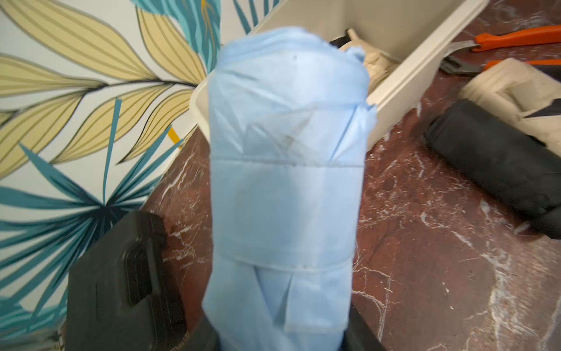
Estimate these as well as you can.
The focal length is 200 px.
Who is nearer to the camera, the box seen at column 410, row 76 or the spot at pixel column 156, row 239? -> the box seen at column 410, row 76
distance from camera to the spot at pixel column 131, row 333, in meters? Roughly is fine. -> approx. 0.28 meters
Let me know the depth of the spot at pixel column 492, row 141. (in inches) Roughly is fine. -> approx. 8 inches
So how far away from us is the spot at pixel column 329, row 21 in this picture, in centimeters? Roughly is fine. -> approx. 33 centimeters
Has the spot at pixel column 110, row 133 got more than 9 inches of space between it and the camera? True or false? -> true
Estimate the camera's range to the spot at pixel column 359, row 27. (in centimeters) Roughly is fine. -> approx. 32 centimeters
